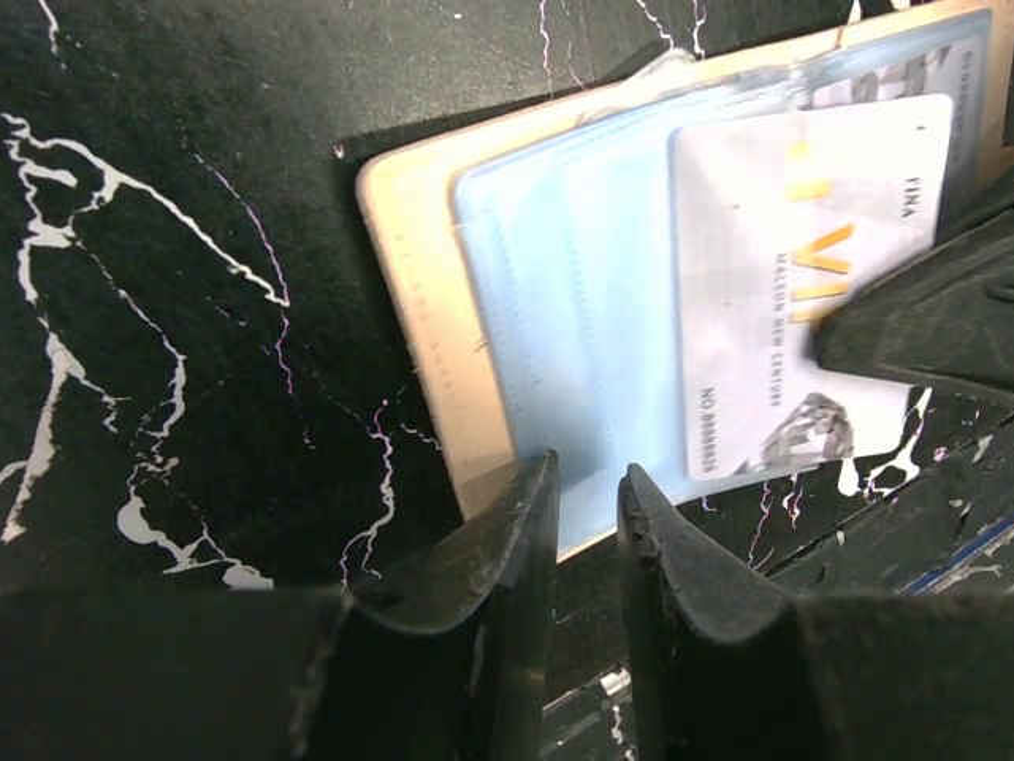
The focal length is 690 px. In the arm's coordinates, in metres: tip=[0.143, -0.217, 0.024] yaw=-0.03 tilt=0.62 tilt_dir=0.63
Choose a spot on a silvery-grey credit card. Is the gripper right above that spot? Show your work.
Silvery-grey credit card: pixel (805, 186)
Spot straight below the gripper: (575, 460)
Offset right in the picture ≈ 0.050 m
Offset up in the picture ≈ 0.055 m
Picture right, in the arm's axes = (cos(yaw), sin(yaw)) = (cos(-0.03), sin(-0.03)) = (1.000, -0.030)
Picture up, in the arm's axes = (-sin(yaw), cos(yaw)) = (0.030, 1.000)
Move = offset right × picture right + offset up × picture up = 0.050 × (1.000, -0.030) + 0.055 × (0.030, 1.000) = (0.052, 0.053) m
Target = tip + move = (0.143, -0.217) + (0.052, 0.053) = (0.195, -0.164) m
Length of the move = √(0.052² + 0.053²) = 0.074 m
Lined up (within 0.02 m)? 0.074 ≥ 0.02, so no
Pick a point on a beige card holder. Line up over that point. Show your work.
Beige card holder: pixel (403, 189)
Spot straight below the gripper: (575, 460)
Offset right in the picture ≈ -0.030 m
Offset up in the picture ≈ 0.061 m
Picture right, in the arm's axes = (cos(yaw), sin(yaw)) = (cos(-0.03), sin(-0.03)) = (1.000, -0.030)
Picture up, in the arm's axes = (-sin(yaw), cos(yaw)) = (0.030, 1.000)
Move = offset right × picture right + offset up × picture up = -0.030 × (1.000, -0.030) + 0.061 × (0.030, 1.000) = (-0.028, 0.062) m
Target = tip + move = (0.143, -0.217) + (-0.028, 0.062) = (0.115, -0.155) m
Length of the move = √((-0.028)² + 0.062²) = 0.068 m
Lined up to begin with (within 0.02 m)? 0.068 ≥ 0.02, so no
